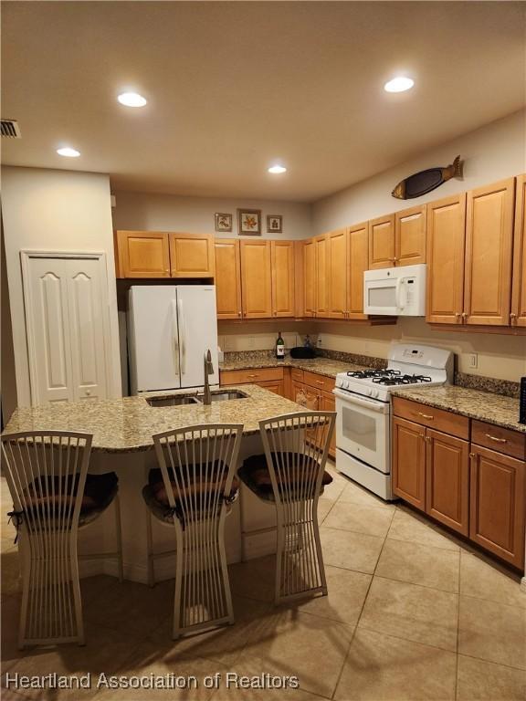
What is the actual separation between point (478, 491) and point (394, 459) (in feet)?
2.62

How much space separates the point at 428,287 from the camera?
3363mm

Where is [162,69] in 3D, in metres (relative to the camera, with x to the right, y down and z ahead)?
(-0.51, -1.43, 2.25)

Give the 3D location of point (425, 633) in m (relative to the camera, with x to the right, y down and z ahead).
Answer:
(0.77, 1.35, 2.10)

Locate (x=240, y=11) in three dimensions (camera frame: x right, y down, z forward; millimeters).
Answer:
(-91, -1384, 1800)

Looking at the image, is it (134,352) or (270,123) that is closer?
(270,123)

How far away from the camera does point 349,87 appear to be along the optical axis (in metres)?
2.48

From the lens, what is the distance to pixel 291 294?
17.1 ft

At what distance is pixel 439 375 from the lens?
3541 mm

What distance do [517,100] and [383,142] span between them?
0.93m

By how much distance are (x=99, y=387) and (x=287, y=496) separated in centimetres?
249

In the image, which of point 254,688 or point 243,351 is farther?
point 243,351

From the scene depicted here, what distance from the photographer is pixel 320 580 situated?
244 centimetres

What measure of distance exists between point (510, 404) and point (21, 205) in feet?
13.3

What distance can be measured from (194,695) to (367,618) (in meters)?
0.91

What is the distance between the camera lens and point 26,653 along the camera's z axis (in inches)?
79.3

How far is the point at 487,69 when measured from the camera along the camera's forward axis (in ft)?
7.59

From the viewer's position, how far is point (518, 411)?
8.80 ft

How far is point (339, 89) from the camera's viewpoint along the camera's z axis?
8.25ft

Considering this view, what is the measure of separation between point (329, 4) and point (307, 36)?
0.23 m

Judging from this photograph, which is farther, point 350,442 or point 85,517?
point 350,442

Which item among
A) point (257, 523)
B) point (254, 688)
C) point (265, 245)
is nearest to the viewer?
point (254, 688)

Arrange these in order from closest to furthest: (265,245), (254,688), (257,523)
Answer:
(254,688), (257,523), (265,245)
